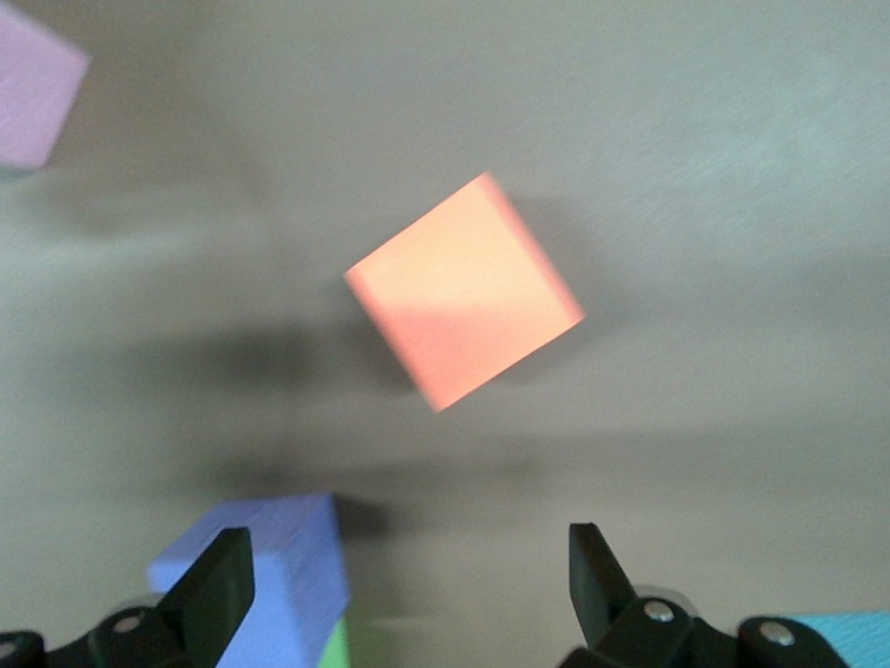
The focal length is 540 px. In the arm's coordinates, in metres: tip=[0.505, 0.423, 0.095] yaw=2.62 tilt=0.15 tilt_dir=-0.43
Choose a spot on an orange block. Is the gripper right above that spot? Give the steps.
Orange block: at (462, 291)
Where the gripper would land: (453, 435)
Gap right in the image: about 0.012 m
Gap up in the image: about 0.071 m
Image right, in the arm's axes = (cos(yaw), sin(yaw)) = (cos(2.62), sin(2.62)) = (-0.867, 0.498)
Image up, in the arm's axes = (-sin(yaw), cos(yaw)) = (-0.498, -0.867)
Move = gap right * image right + gap up * image up = 0.012 * (-0.867, 0.498) + 0.071 * (-0.498, -0.867) = (-0.046, -0.056) m
New position = tip + move = (0.505, 0.423) + (-0.046, -0.056) = (0.459, 0.367) m
Distance to move = sqrt((-0.046)^2 + (-0.056)^2) = 0.072 m
Lined up (within 0.02 m)? 0.072 >= 0.02, so no
